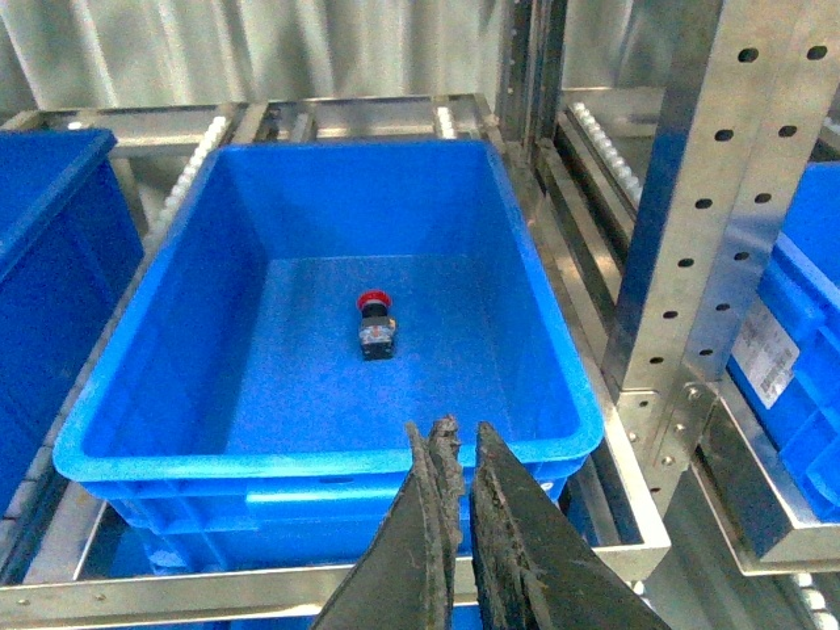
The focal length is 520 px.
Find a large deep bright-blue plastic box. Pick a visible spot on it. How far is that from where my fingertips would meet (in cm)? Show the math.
Where the fingertips would meet: at (461, 438), depth ≈ 10.0 cm
Large deep bright-blue plastic box: at (234, 425), depth ≈ 50.8 cm
Forward = object depth - fingertip depth = 50.8 - 10.0 = 40.8 cm
Right of the fingertips ≈ -18.9 cm
Down from the fingertips ≈ 7.9 cm
Total distance = sqrt(forward^2 + right^2 + down^2) = sqrt(40.8^2 + (-18.9)^2 + 7.9^2) = 45.7 cm
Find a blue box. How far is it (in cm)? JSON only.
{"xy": [71, 252], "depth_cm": 54.5}
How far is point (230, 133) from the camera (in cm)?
96.1
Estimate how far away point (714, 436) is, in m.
0.500
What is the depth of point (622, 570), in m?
0.406
